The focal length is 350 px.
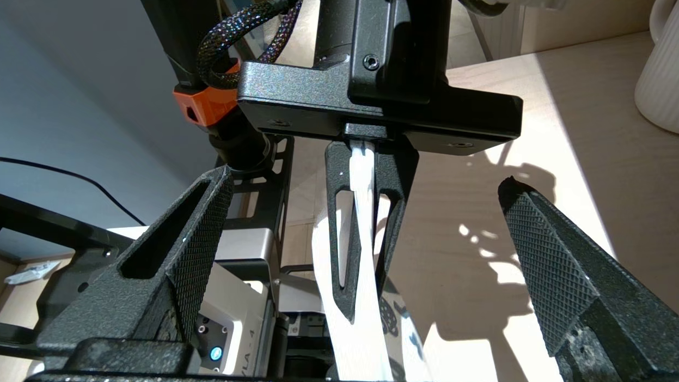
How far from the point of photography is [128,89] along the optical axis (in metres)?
0.92

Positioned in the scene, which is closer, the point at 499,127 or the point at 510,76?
the point at 499,127

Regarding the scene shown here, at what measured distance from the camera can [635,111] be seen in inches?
12.83

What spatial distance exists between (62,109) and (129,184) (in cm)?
27.6

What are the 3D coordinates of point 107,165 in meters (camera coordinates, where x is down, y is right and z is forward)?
(-0.073, -0.658, 0.993)

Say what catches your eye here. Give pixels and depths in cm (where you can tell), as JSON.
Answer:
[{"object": "white ribbed mug", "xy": [662, 77], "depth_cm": 28.9}, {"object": "bag", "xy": [358, 334]}]

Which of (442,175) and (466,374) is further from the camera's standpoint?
(442,175)

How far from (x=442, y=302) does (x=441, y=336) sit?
0.03m

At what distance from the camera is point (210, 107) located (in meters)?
0.51

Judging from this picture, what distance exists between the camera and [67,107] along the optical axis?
85.6 cm

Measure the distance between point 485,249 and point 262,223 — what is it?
0.38m

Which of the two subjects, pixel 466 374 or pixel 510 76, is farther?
pixel 510 76

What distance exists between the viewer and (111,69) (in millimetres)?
873

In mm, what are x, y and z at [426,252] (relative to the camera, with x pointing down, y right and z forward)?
(53, 75, 306)

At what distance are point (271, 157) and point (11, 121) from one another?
2.192 feet

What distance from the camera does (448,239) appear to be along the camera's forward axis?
0.31 m

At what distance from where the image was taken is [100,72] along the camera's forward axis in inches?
33.86

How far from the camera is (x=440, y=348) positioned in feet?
0.83
